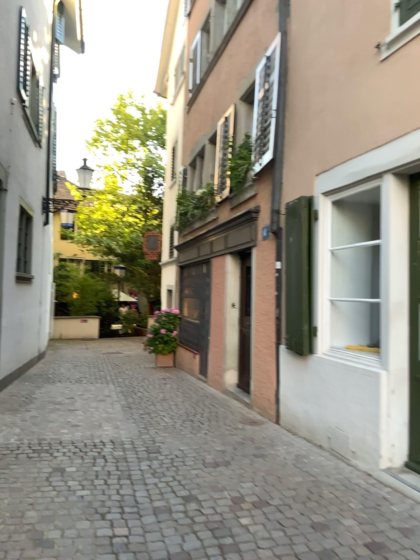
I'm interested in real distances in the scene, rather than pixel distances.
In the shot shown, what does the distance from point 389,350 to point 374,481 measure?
0.95 metres

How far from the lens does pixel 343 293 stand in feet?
14.6

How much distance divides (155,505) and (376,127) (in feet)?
10.4

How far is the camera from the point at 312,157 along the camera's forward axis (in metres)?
4.46

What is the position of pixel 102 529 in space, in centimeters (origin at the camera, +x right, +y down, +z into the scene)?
(-61, 146, 265)

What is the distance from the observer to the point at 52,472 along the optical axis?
3488mm

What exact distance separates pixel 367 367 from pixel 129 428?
2.47m

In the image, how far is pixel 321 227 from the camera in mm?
4395

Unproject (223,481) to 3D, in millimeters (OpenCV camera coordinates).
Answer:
(102, 1508, 3381)

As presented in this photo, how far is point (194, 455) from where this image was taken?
13.0 ft

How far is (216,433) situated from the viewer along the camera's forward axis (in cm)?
461

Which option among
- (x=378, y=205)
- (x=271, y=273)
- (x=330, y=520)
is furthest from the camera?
(x=271, y=273)

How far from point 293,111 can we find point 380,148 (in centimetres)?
154

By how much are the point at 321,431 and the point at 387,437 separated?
2.48 ft

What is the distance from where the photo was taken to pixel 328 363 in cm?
413

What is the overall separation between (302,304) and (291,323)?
10.3 inches

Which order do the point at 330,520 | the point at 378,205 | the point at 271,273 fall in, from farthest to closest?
1. the point at 271,273
2. the point at 378,205
3. the point at 330,520

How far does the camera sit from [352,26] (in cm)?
399

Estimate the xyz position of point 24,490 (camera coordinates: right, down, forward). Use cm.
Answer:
(-126, 147, 316)

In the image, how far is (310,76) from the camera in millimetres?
4586

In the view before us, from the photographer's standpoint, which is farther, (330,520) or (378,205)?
(378,205)
